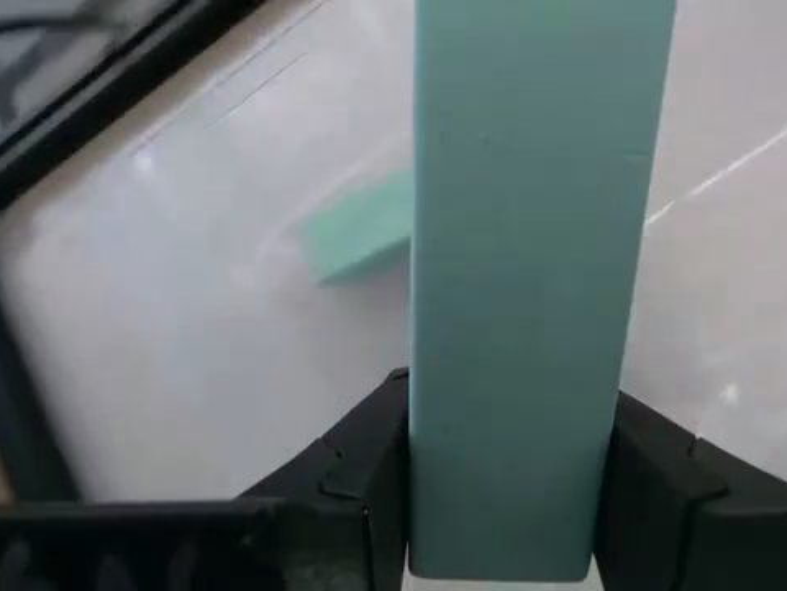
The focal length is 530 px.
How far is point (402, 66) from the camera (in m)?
0.253
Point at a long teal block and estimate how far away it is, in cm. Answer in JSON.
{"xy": [530, 247], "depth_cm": 7.1}
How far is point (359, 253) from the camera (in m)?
0.229
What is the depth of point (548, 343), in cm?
7.5
